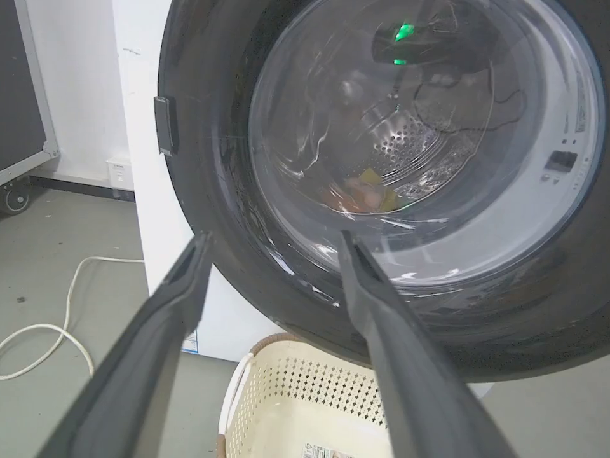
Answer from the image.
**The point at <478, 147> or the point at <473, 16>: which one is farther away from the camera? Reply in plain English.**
Comparing the point at <478, 147> with the point at <473, 16>, the object at greater depth is the point at <478, 147>.

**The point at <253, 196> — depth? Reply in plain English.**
In camera coordinates, the point at <253, 196> has a depth of 15.1 inches.

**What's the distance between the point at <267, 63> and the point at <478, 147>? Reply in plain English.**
The point at <267, 63> and the point at <478, 147> sit about 10.3 inches from each other.

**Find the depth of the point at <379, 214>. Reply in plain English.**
The range from the camera to the point at <379, 214> is 17.0 inches.

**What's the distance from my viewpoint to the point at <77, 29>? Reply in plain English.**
The point at <77, 29> appears at a camera distance of 30.2 inches.

